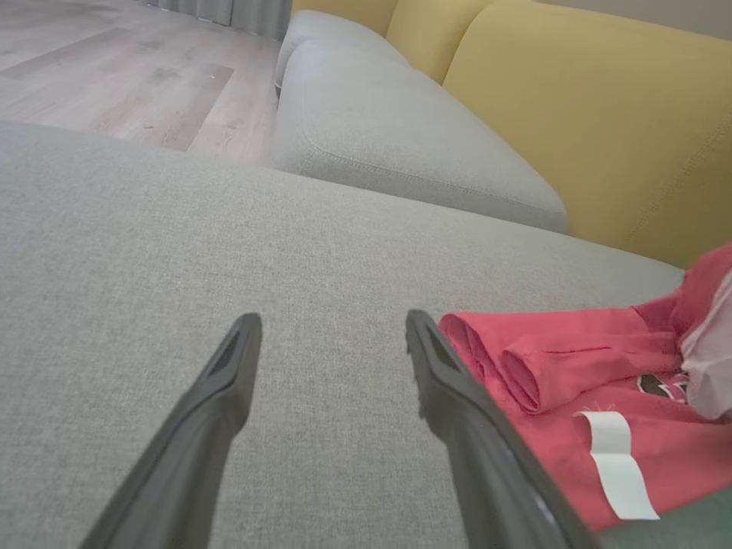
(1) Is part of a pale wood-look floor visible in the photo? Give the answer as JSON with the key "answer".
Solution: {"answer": "yes"}
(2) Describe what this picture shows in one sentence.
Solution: Two dark gripper fingers reach over a grey sofa seat with yellow back cushions, with a crumpled pinkish-red cloth item lying on the right.
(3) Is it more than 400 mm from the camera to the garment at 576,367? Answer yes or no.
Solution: No.
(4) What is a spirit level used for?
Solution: A spirit level is used to check whether a surface is exactly horizontal or vertical.
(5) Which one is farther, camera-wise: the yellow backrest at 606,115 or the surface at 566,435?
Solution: The yellow backrest at 606,115.
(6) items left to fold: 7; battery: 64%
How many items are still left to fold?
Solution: 7 items
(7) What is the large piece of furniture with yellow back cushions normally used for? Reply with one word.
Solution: Sitting
